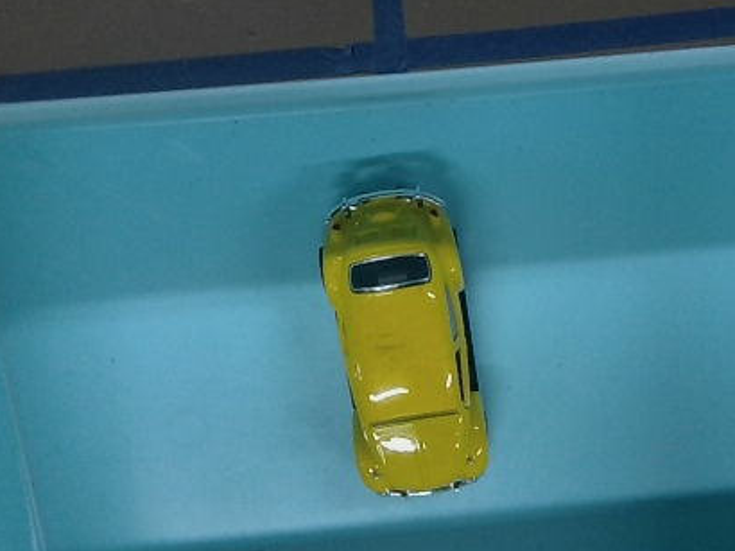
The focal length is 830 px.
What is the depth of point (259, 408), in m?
0.300
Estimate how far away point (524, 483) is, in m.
0.311
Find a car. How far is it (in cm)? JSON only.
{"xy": [388, 257], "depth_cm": 25.0}
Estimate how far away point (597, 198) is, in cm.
28.4
